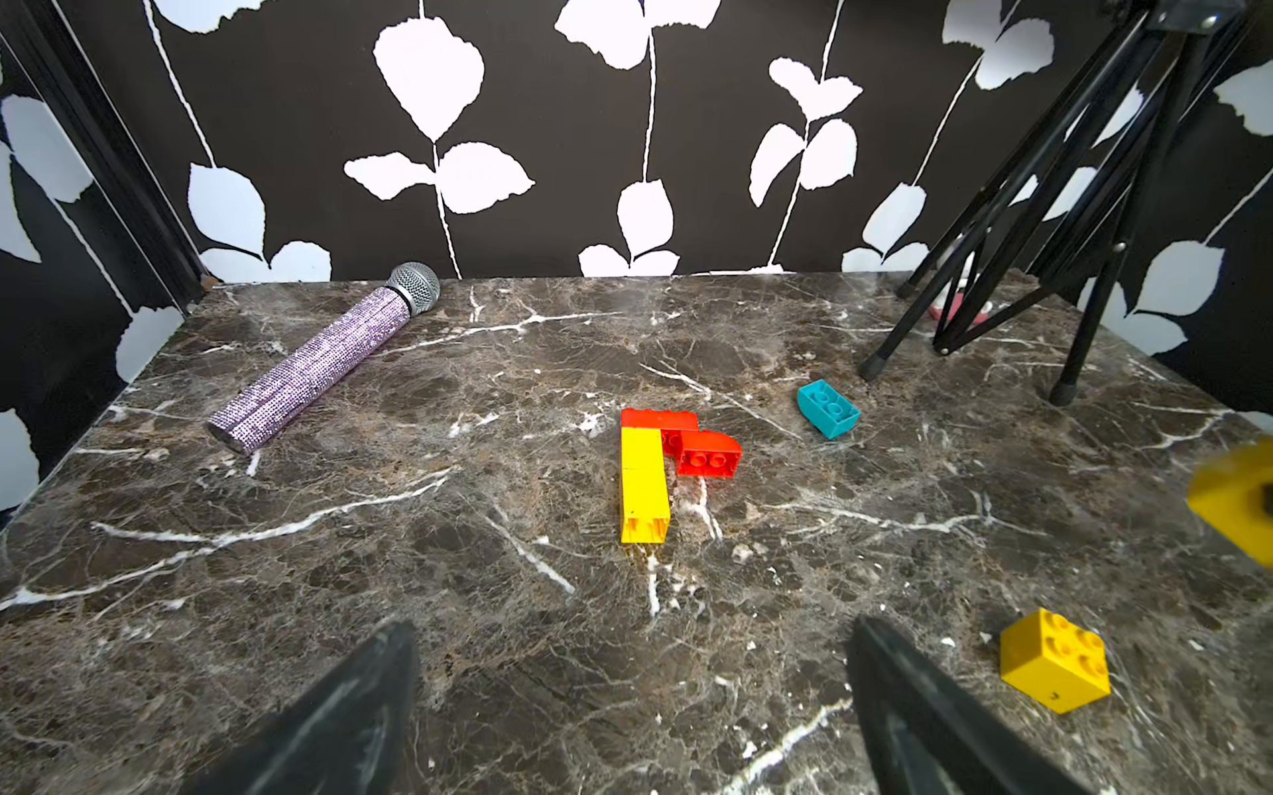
Taking error as where the robot ended minus where it should be, in image x increasing rightward: if it should be at the microphone but ended at the yellow brick at 1049,652, is the error positive or negative?
Positive.
If things can only be pushed leftward in the camera's view, which of the microphone or the yellow brick at 1049,652 should be pushed to widen the gap between them?
The microphone.
